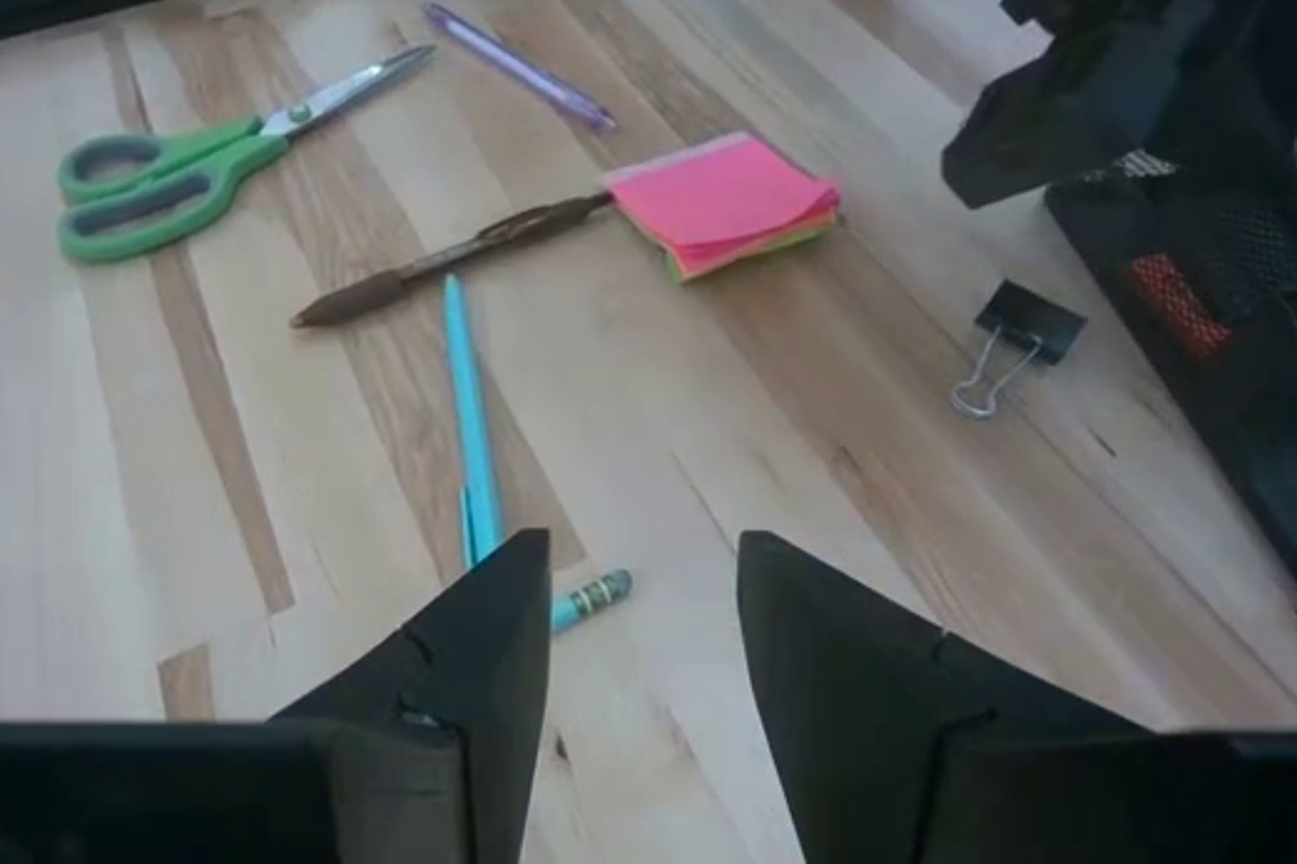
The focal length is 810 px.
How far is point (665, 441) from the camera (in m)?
0.286
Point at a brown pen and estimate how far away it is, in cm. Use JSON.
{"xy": [543, 220], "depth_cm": 34.0}
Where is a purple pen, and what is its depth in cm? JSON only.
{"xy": [531, 75], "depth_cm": 39.8}
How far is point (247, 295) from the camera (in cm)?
32.7
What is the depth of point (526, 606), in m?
0.081
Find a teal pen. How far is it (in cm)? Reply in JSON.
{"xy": [481, 499], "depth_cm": 26.8}
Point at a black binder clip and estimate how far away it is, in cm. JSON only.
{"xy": [1029, 319], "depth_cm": 29.8}
